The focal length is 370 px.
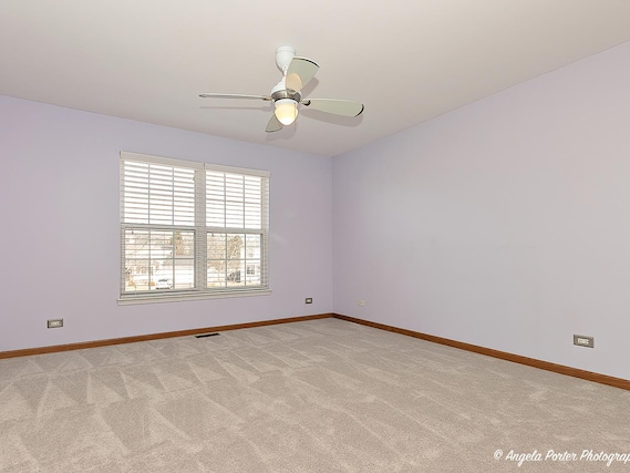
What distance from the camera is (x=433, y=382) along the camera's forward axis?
3.13 metres

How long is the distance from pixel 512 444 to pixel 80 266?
4.45 m

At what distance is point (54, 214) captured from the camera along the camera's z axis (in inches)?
159

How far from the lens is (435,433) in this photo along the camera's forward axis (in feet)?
7.40

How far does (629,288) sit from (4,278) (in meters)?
5.87

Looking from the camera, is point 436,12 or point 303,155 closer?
point 436,12

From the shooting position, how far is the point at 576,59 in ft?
10.9

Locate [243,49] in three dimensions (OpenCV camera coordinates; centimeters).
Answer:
(-60, -154, 298)

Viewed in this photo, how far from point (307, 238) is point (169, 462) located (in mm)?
4359

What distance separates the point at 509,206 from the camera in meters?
3.86

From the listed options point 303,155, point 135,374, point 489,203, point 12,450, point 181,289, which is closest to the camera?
point 12,450

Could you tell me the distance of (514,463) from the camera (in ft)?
6.46

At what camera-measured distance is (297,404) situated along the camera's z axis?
2649mm

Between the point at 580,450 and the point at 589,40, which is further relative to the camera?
the point at 589,40

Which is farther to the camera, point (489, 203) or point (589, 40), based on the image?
point (489, 203)

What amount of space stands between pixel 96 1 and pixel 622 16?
12.1ft

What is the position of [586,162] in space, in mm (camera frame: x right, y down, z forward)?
(2374, -651, 3301)

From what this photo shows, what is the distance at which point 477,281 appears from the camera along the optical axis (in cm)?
414

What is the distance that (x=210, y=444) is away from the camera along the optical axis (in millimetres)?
2087

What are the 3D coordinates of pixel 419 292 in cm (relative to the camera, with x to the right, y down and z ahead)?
(135, 74, 481)

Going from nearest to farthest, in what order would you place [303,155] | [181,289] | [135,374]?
[135,374]
[181,289]
[303,155]

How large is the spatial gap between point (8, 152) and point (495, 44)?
4.86m

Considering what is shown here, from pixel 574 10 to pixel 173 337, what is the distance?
510cm
